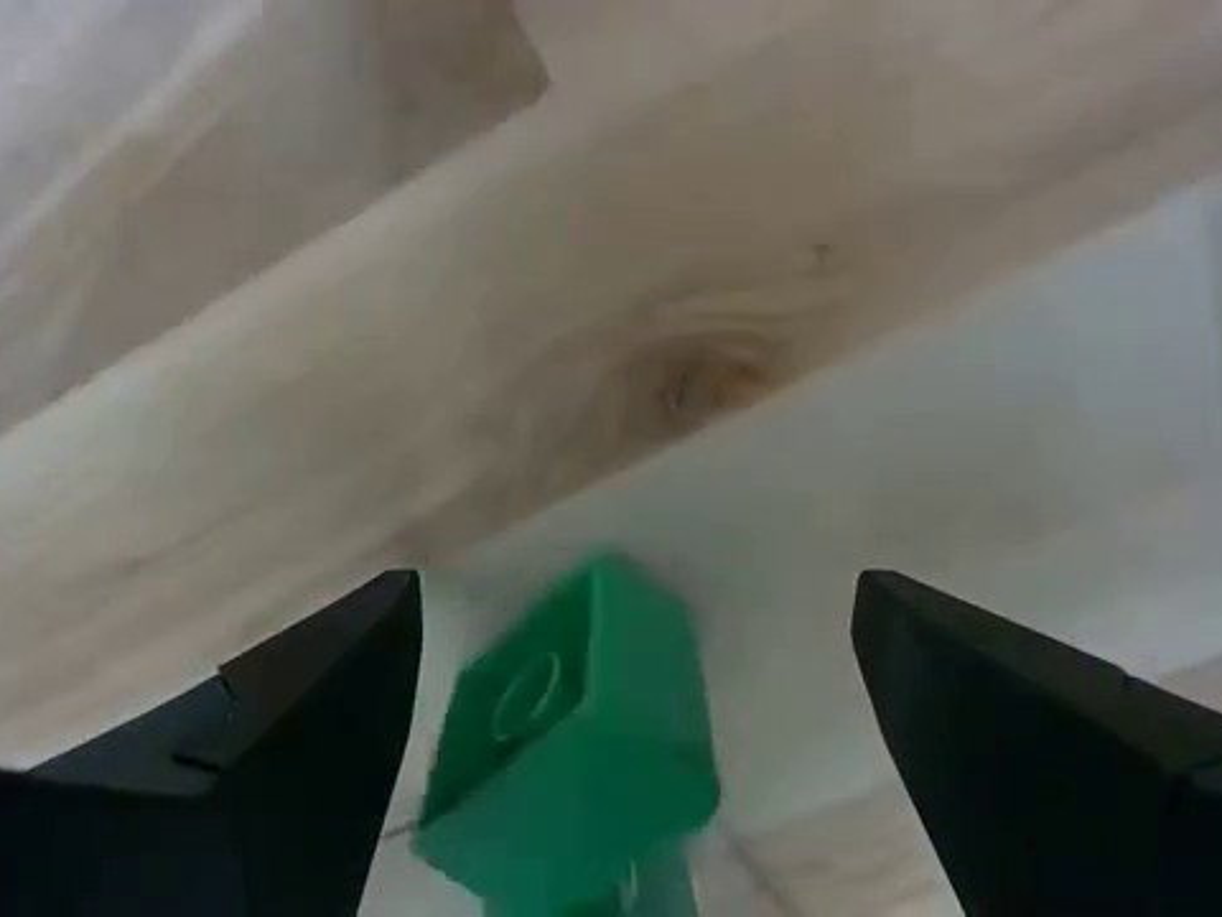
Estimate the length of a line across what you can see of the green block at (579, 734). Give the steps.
Real span: about 3.5 cm
Opposite edges: (441, 734), (711, 734)
Span in the image = 711 - 441 = 270 px
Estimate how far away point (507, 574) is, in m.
0.119
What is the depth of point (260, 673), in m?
0.073
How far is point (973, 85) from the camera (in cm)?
8.3
